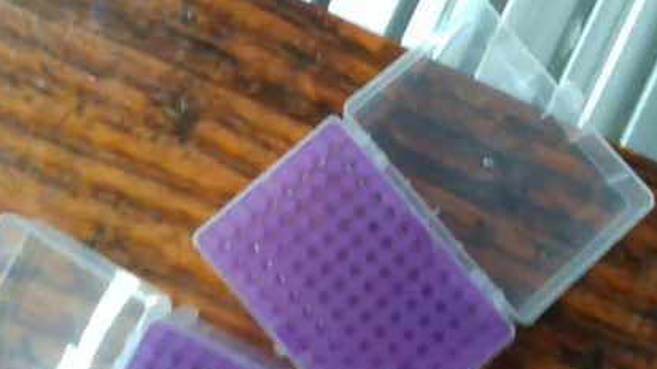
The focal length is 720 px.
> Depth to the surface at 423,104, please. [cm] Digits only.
34.9
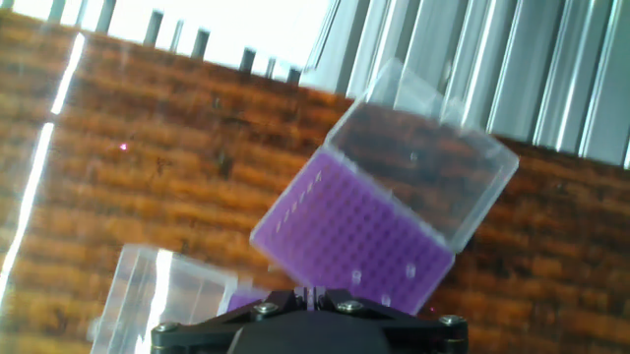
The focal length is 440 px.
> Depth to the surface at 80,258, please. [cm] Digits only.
35.0
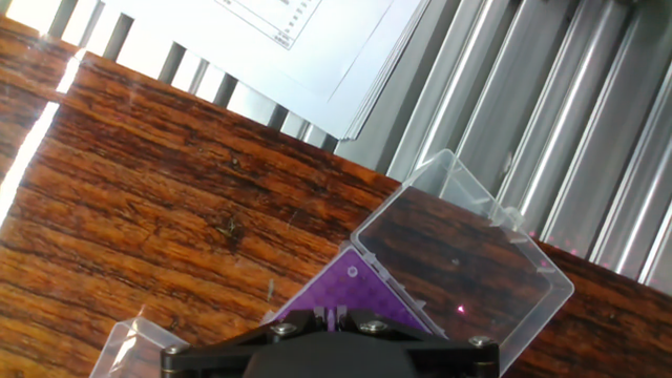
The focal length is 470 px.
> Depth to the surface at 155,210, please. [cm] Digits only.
31.9
